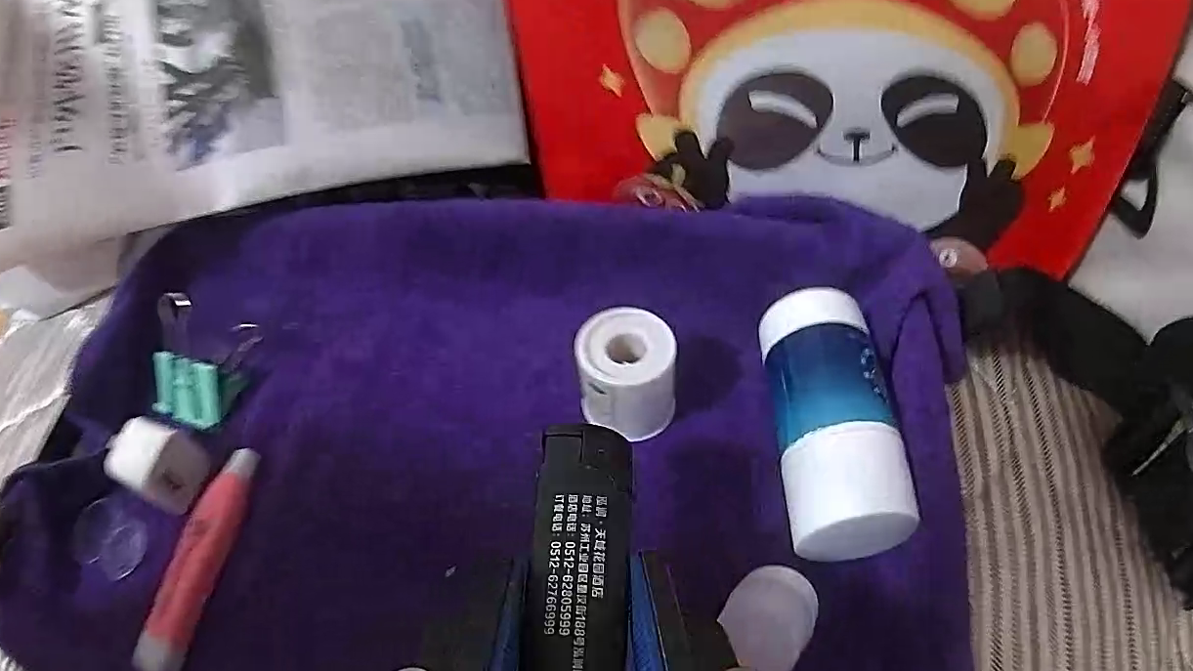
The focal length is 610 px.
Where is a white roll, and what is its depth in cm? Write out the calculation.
Location: (625, 348)
Edge pixels: (578, 374), (674, 374)
Span in the image = 674 − 578 = 96 px
Actual span ≈ 2.7 cm
Distance = focal length × actual span / span in the image = 610 × 2.7 / 96 = 17.2 cm
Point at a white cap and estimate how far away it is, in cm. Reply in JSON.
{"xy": [848, 484], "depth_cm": 13.7}
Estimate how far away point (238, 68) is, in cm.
18.1
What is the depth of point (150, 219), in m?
0.20
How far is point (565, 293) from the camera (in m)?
0.21
